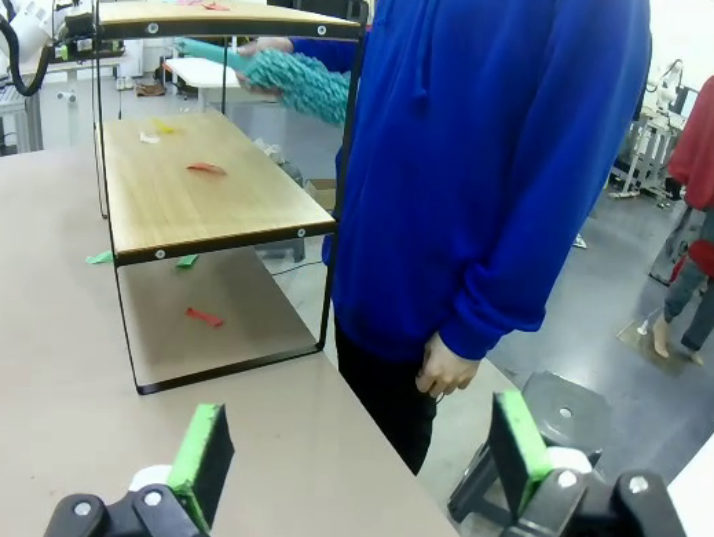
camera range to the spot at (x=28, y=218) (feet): 2.3
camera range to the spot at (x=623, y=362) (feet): 6.2
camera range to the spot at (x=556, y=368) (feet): 6.0
